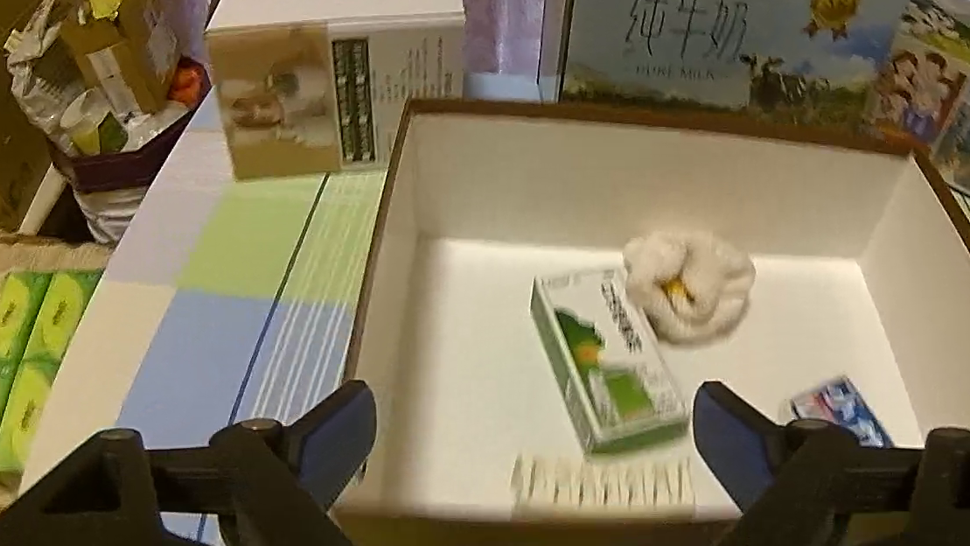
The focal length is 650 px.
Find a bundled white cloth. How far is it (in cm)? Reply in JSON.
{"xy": [692, 280], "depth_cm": 38.7}
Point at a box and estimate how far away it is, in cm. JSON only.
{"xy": [323, 47], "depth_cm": 41.1}
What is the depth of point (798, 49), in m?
0.467
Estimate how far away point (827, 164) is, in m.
0.407
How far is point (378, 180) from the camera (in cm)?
49.1
